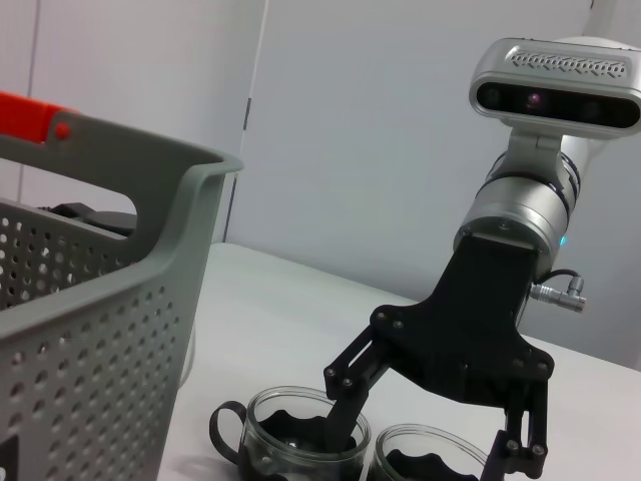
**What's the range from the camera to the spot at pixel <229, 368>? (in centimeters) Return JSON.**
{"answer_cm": 51.4}

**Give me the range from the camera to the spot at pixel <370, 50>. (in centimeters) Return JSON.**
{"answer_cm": 80.0}

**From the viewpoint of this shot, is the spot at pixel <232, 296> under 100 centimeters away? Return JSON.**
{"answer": true}

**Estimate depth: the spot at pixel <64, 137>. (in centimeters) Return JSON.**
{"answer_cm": 34.8}

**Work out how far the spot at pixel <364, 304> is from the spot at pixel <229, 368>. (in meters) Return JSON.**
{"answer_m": 0.272}

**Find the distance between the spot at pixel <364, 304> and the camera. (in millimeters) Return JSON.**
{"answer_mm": 750}

